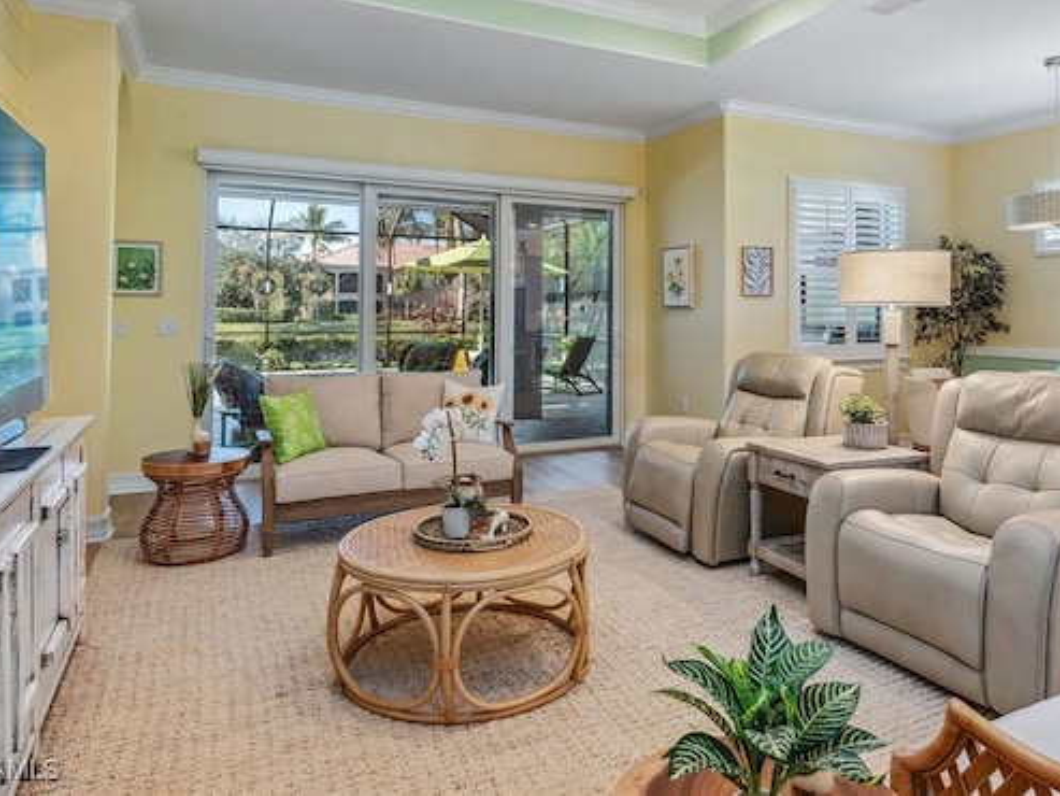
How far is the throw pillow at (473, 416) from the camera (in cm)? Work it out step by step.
Opposite edges: (474, 386), (474, 442)
Actual size ≈ 21.1 cm
Apparent size = 442 - 386 = 56 px
Focal length ≈ 740 px
Depth = focal length × actual size / apparent size = 740 × 21.1 / 56 = 278.8 cm
